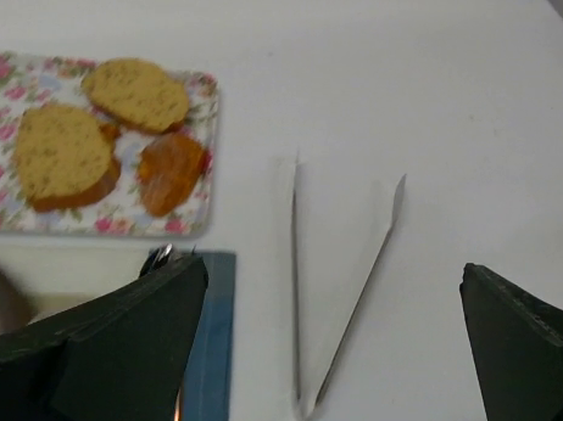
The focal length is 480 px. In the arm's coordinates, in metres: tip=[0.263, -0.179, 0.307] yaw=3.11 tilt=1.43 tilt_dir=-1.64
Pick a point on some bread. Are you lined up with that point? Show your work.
Bread: at (66, 164)
Where the gripper would land if lowered straight down: (254, 417)
Error right in the image ≈ -0.201 m
Error up in the image ≈ 0.209 m
Image right, in the arm's axes = (cos(yaw), sin(yaw)) = (cos(3.11), sin(3.11)) = (-1.000, 0.032)
Image up, in the arm's axes = (-sin(yaw), cos(yaw)) = (-0.032, -1.000)
Move = error right × image right + error up × image up = -0.201 × (-1.000, 0.032) + 0.209 × (-0.032, -1.000) = (0.194, -0.215) m
New position = tip + move = (0.263, -0.179) + (0.194, -0.215) = (0.457, -0.394) m
Distance to move = √(0.194² + (-0.215)²) = 0.290 m
Lined up (within 0.02 m)? 0.290 ≥ 0.02, so no
